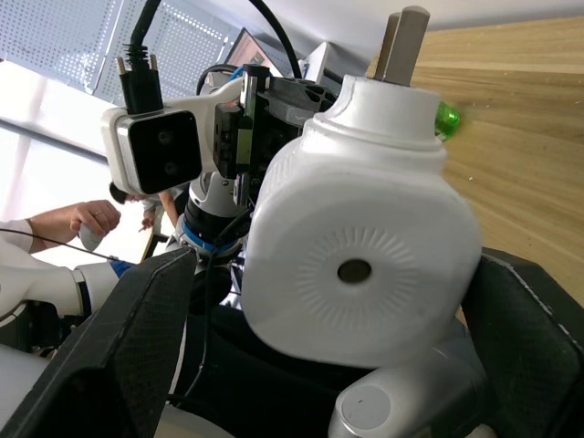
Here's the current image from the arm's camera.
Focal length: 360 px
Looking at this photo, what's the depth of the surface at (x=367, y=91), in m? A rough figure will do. 0.07 metres.
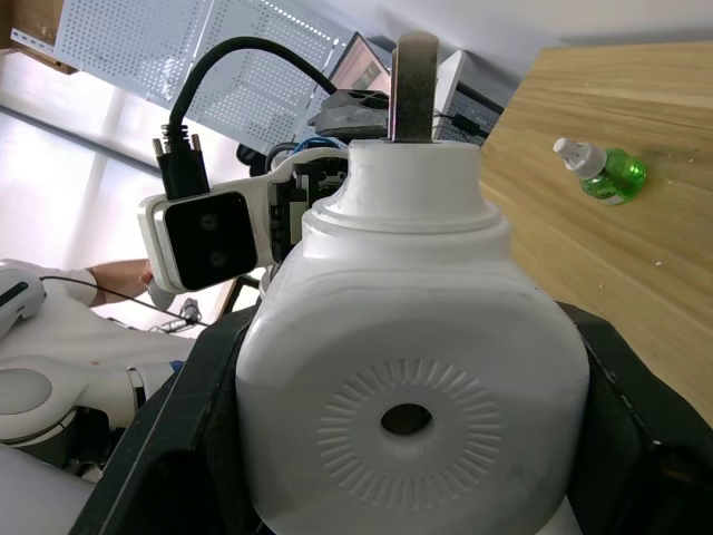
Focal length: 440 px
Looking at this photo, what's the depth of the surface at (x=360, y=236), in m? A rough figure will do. 0.07 metres.
